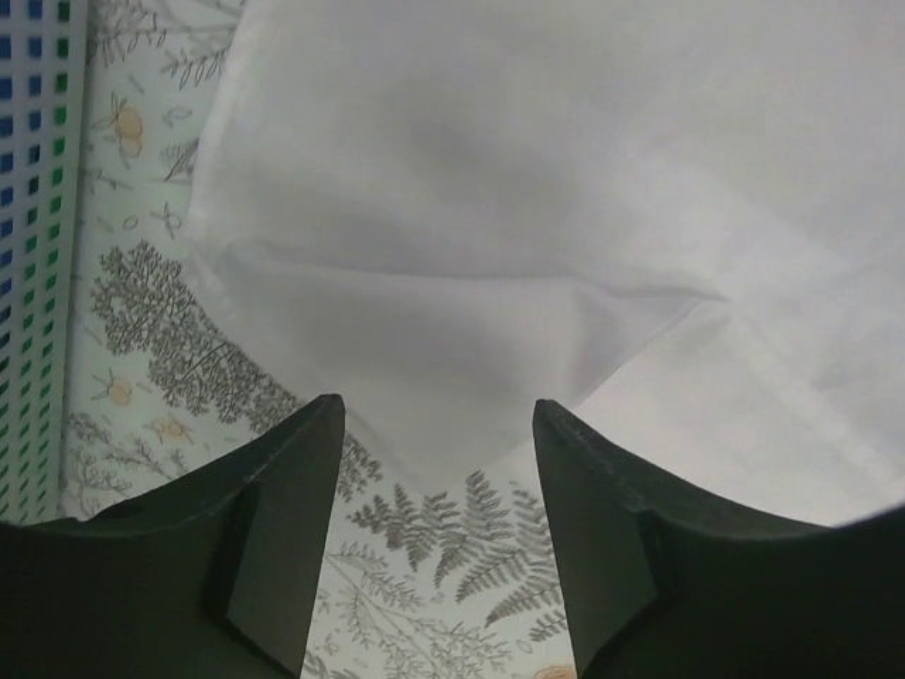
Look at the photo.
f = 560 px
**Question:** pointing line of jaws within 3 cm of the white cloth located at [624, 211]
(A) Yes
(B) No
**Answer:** B

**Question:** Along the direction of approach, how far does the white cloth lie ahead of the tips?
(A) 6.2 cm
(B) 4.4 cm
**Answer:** A

